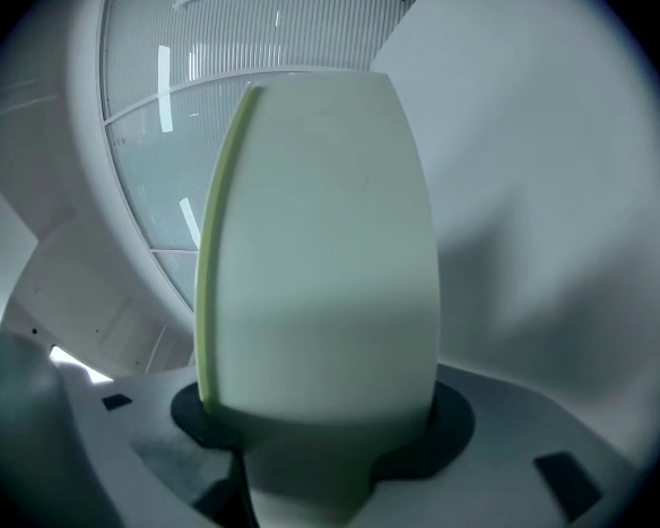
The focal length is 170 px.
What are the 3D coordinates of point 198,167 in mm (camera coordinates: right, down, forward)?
(-712, -528, 710)

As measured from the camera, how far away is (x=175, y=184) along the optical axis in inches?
29.33

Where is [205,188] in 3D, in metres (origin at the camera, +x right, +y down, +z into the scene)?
(-0.713, -0.439, 0.793)

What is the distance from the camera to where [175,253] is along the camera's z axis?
3.578 ft

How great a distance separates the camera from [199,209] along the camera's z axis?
0.875 meters

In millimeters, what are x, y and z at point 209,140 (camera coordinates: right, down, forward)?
(-595, -622, 629)

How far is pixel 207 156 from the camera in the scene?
2.232 feet

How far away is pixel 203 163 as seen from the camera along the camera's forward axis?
0.700m

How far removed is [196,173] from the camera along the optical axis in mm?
728

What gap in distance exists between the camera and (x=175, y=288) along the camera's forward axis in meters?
1.378

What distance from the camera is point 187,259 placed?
1138 millimetres

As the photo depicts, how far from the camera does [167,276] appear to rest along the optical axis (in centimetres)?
125.5
